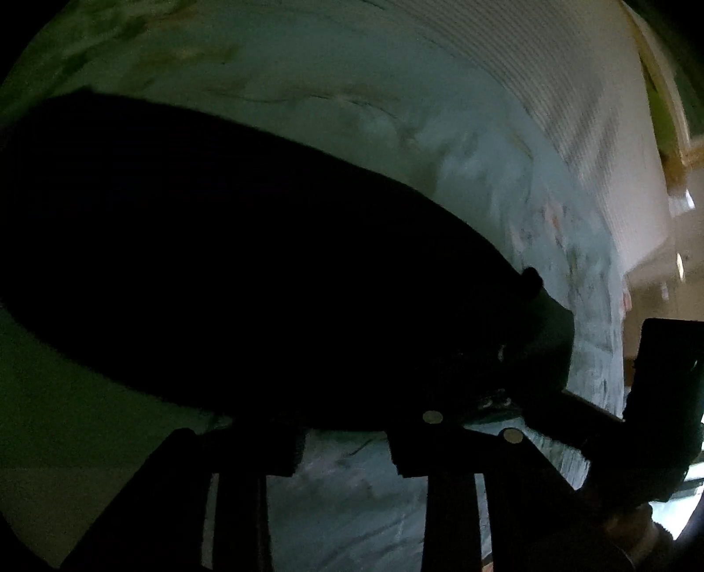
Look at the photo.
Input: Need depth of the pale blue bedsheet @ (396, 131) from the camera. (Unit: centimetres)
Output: 21.3 centimetres.
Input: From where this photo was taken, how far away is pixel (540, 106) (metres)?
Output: 0.307 metres.
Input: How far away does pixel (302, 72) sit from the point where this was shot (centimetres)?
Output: 18.1 centimetres.
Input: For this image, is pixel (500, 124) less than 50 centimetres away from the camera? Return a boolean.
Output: True
